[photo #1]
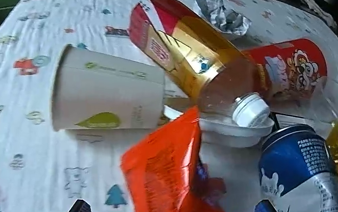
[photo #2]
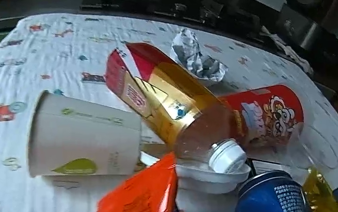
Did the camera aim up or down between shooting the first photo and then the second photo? up
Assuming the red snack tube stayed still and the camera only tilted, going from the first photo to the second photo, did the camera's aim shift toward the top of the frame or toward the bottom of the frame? toward the top of the frame
